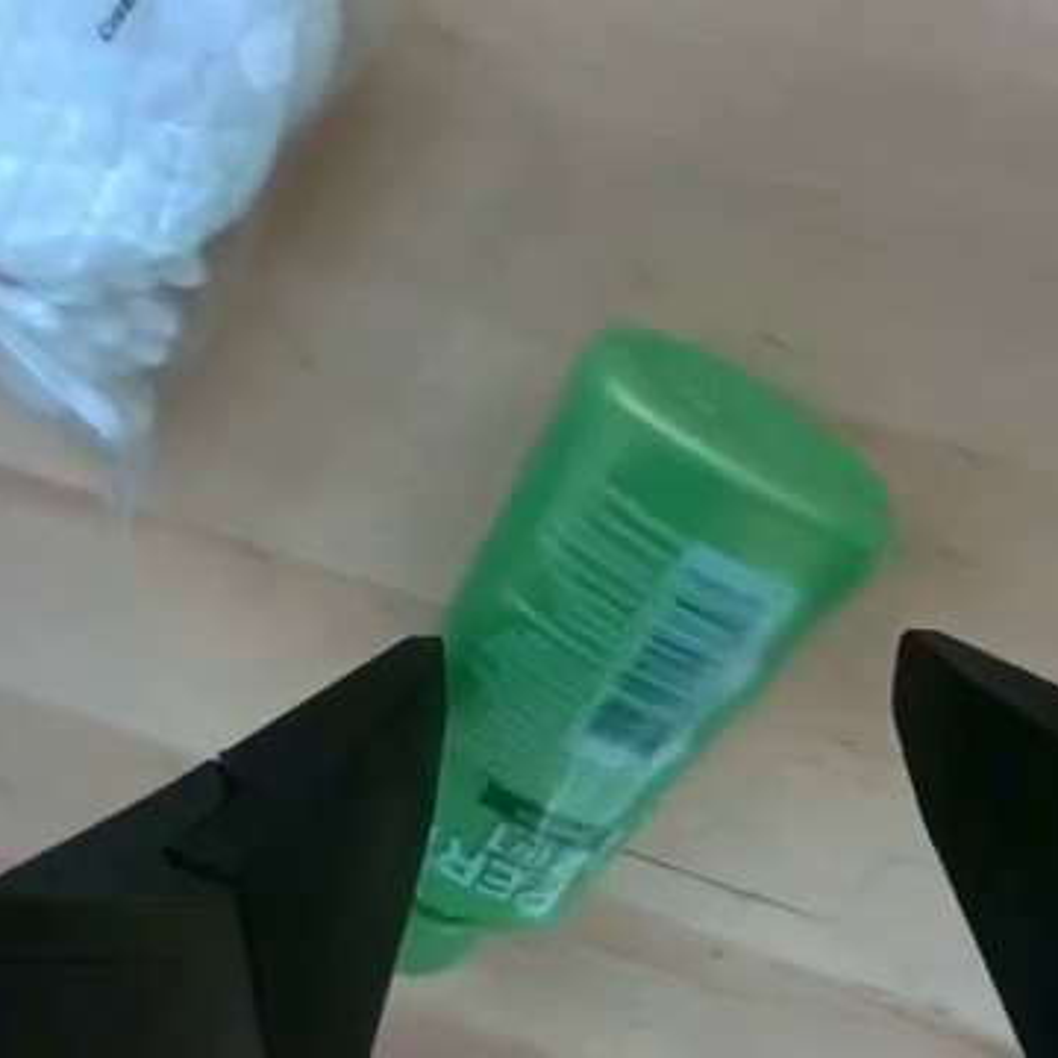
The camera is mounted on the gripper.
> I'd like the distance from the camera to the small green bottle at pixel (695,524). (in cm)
9.1
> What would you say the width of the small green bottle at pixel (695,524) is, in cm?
3.3
